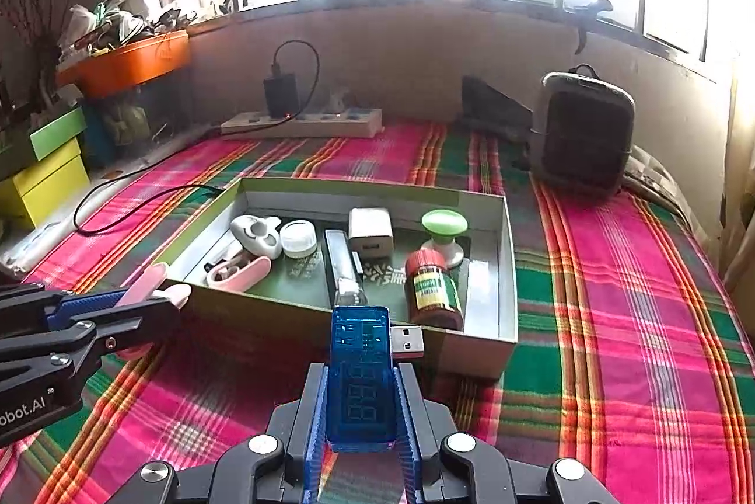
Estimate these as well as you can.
[request] Taking x to grow rightward, would the offset dx = x_centre - x_object for the pink case near <154, 281> be negative or positive?
[reply] positive
[request] Which side of the frame should the arm head for if it wants to avoid the pink case near <154, 281>: left or right?
[reply] right
